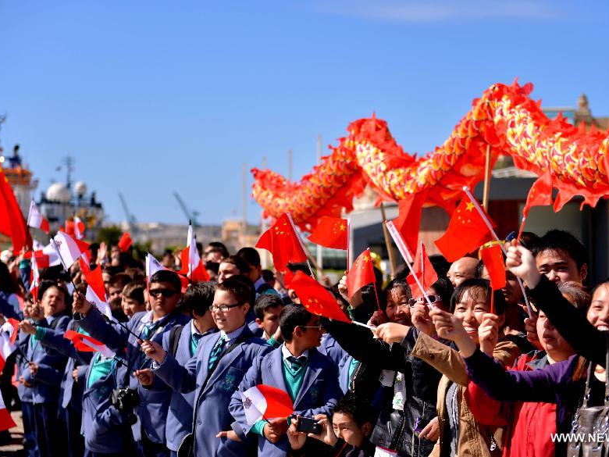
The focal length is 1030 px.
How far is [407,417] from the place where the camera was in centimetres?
500

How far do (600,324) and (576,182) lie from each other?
9.62 feet

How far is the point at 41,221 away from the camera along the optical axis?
12.5 metres

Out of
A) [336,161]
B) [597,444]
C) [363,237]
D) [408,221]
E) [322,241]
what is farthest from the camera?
[363,237]

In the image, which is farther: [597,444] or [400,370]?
[400,370]

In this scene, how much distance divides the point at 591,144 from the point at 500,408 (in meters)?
2.69

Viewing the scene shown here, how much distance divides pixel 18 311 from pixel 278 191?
3.20 meters

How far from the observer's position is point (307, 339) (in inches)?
223

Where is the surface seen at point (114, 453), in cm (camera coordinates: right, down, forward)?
(-138, 163, 750)

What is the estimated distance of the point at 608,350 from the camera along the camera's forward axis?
3.52 m

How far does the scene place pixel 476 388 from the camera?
4.04 m

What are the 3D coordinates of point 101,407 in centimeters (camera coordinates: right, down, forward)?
(-147, 129, 745)

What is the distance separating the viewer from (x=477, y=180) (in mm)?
8823

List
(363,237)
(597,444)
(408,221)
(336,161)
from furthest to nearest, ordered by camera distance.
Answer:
1. (363,237)
2. (336,161)
3. (408,221)
4. (597,444)

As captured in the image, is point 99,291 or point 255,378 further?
point 99,291

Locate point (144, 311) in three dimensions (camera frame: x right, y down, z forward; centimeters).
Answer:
(-124, 64, 804)

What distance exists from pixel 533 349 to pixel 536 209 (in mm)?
14875

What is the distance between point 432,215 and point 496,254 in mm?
14001

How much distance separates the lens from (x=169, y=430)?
6.64 m

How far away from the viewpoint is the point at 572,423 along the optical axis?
3.62m

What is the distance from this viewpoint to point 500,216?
64.2 ft

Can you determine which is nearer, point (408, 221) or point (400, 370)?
point (400, 370)

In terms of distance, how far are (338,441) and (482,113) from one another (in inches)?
135
